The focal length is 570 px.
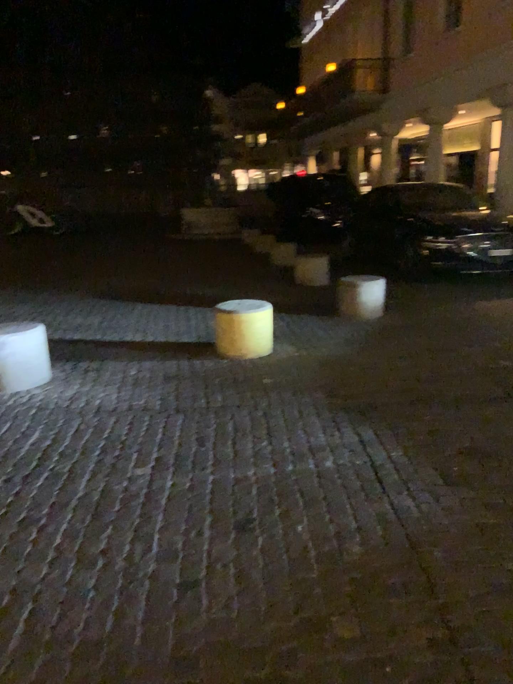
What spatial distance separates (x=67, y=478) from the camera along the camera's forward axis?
112 inches

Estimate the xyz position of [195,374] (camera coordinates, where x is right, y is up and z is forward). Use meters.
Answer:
(-0.47, -0.31, 4.45)

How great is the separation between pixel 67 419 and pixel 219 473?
1.25 metres

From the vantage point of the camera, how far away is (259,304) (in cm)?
498

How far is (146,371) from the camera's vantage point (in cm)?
452

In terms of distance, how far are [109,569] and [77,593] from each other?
0.50ft

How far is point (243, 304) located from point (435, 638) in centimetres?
346

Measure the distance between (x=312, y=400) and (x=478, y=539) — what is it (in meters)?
1.71

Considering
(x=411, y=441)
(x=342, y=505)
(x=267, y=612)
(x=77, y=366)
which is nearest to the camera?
(x=267, y=612)

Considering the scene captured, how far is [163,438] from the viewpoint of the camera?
3.30 meters

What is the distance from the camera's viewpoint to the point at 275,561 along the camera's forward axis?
2.19 metres

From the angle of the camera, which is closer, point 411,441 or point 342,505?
point 342,505

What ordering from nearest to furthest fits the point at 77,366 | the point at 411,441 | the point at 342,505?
the point at 342,505 → the point at 411,441 → the point at 77,366

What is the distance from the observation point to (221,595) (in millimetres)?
2008

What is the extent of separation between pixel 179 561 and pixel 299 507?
2.01 ft

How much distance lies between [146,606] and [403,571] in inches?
37.0

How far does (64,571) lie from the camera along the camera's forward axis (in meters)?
2.14

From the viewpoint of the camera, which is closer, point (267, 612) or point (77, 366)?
point (267, 612)

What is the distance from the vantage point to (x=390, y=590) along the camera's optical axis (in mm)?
2020

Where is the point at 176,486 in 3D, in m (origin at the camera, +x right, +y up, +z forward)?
(-0.38, -0.73, 2.75)

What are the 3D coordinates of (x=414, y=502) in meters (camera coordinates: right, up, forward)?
(0.72, -0.76, 2.56)

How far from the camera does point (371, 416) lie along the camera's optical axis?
11.7 feet
